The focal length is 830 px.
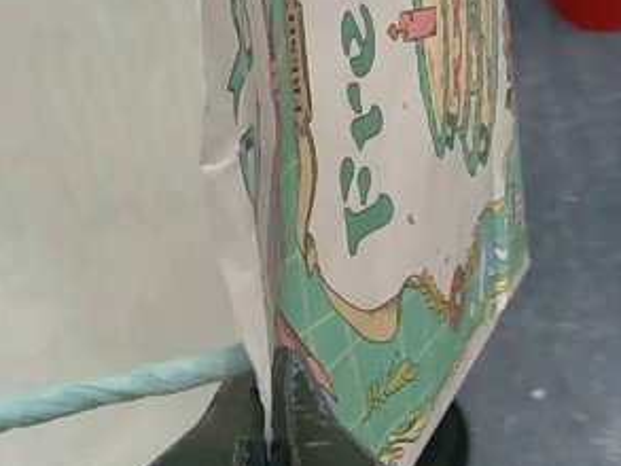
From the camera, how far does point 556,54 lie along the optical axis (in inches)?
28.20

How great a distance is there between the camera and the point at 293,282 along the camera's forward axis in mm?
168

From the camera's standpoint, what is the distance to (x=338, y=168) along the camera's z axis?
0.186 meters

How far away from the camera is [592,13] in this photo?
0.700m

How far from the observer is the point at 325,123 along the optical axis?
18.2 centimetres

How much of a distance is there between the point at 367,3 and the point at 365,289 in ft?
0.220

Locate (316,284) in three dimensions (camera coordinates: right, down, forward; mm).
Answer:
(1, 11, 179)

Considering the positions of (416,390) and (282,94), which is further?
(416,390)

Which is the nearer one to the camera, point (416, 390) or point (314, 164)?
point (314, 164)

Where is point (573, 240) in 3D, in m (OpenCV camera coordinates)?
(0.201, 0.006, 0.646)

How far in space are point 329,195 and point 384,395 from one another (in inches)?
2.21

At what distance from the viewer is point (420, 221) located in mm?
225

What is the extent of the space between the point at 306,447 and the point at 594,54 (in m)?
0.677

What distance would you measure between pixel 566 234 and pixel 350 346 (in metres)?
0.496

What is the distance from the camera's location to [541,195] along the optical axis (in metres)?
0.668

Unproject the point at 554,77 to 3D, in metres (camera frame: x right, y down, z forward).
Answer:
(0.204, -0.130, 0.708)

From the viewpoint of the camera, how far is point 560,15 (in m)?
0.729

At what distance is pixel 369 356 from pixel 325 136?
0.181 ft

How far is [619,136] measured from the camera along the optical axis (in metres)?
0.671

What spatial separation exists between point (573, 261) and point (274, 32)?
0.521 meters
